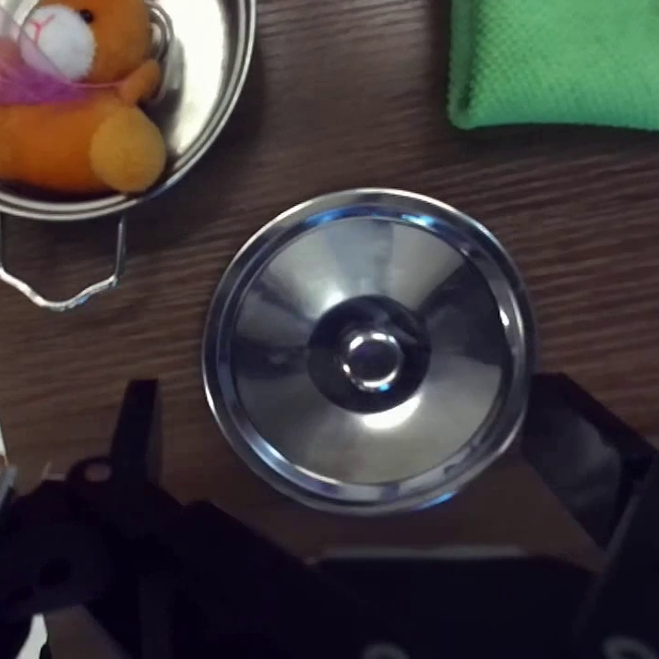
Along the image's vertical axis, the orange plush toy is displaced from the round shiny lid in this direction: up.
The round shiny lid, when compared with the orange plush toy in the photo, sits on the right.
